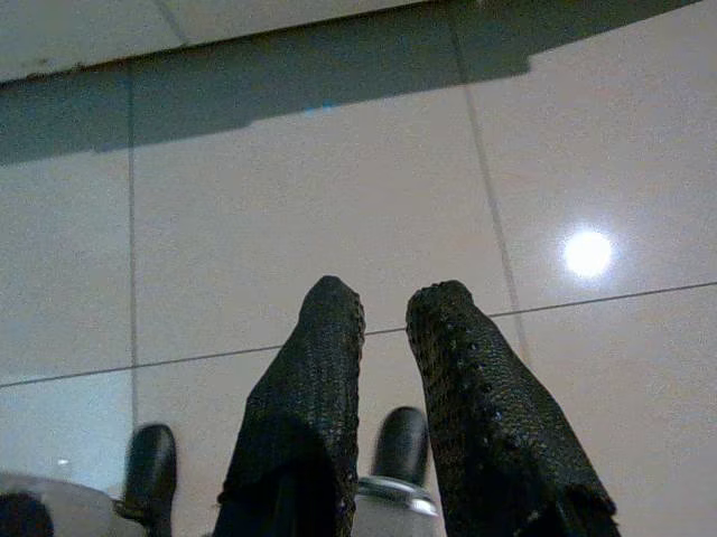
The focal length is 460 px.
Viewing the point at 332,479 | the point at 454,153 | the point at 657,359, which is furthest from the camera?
the point at 454,153

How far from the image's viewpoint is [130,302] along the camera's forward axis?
0.708 meters

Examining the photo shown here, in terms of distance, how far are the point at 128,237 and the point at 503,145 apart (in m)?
0.620

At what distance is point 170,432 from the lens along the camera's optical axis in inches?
24.71

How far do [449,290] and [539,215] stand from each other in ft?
2.092

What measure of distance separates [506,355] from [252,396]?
0.132 feet

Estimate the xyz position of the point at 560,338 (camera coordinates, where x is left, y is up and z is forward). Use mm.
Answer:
(-284, -105, 631)

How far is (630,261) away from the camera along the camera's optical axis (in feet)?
2.113

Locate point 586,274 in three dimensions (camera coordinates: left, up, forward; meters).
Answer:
(-0.328, -0.015, 0.647)

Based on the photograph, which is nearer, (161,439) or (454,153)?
(161,439)

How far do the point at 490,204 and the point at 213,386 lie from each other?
1.606 feet

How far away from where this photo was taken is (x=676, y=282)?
24.86 inches

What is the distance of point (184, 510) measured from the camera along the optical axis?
621 millimetres

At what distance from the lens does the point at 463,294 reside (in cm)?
9.0

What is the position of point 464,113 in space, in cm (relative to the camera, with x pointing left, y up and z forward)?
(-16.9, 24.2, 72.1)

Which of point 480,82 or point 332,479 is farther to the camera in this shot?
point 480,82

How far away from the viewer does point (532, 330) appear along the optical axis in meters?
0.637

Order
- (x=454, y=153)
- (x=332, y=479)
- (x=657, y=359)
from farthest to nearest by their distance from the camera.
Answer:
(x=454, y=153) > (x=657, y=359) > (x=332, y=479)

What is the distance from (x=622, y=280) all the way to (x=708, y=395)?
0.583 ft

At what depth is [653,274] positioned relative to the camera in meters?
0.637

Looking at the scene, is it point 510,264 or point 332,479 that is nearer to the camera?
point 332,479

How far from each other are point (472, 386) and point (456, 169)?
2.204 feet

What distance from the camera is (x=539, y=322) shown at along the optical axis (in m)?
0.638
